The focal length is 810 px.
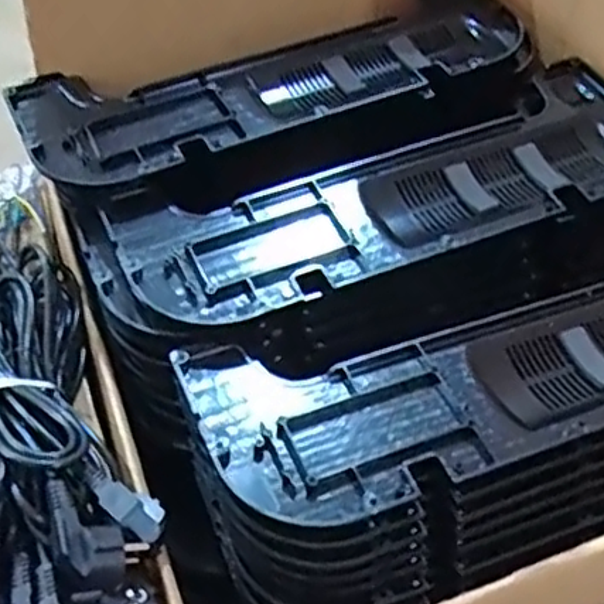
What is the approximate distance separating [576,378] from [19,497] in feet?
1.310

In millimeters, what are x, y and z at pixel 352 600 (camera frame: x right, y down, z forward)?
(33, 194, 529)

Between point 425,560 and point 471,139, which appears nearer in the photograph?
point 425,560

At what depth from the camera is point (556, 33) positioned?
83.6 cm

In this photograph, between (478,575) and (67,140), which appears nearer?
(478,575)

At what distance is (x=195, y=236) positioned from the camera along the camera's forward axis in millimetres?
654

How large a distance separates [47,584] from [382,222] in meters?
0.369

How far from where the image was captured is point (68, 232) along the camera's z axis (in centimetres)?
68.4

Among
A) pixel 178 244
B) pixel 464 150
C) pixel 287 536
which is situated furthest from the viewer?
pixel 464 150

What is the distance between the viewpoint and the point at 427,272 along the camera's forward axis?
0.646m

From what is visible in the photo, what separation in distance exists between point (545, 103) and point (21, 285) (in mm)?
491

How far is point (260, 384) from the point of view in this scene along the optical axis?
585mm

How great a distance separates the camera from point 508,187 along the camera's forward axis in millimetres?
701

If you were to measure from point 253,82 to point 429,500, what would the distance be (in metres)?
0.410

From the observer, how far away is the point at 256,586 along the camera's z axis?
554mm

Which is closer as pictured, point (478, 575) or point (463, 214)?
point (478, 575)

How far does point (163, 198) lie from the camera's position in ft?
2.202

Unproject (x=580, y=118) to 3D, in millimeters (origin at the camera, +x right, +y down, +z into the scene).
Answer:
(253, -167, 747)

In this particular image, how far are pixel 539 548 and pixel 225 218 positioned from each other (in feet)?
1.124

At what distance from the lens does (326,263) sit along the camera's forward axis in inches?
24.36

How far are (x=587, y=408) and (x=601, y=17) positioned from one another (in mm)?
400

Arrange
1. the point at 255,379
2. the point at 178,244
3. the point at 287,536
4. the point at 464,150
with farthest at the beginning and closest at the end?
the point at 464,150 → the point at 178,244 → the point at 255,379 → the point at 287,536

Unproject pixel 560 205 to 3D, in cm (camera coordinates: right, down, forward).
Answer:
(21.1, -7.8, 66.9)
